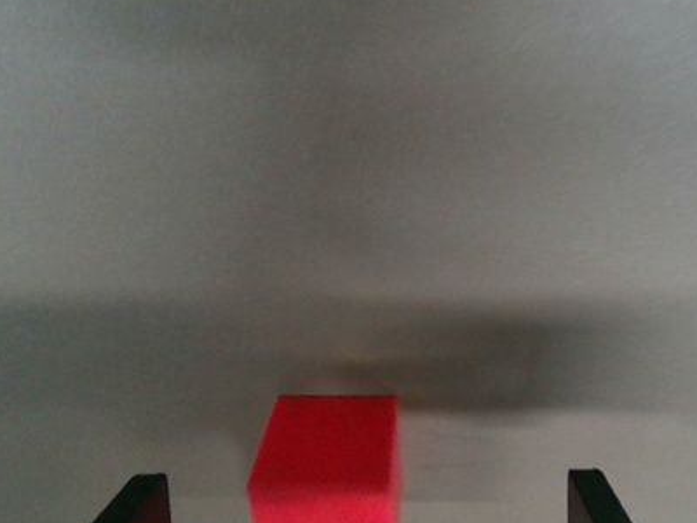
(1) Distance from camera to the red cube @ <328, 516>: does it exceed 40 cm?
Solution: nope
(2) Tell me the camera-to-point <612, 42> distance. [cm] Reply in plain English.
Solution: Maybe 14.2 cm.
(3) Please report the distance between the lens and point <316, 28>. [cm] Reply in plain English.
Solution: About 15.0 cm.
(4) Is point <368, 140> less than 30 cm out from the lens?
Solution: yep
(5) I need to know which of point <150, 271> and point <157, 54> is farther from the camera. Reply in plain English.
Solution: That would be point <150, 271>.
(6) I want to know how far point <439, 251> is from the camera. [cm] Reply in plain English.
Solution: The depth is 17.0 cm.
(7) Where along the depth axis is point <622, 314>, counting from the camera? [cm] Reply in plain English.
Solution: The depth is 17.1 cm.
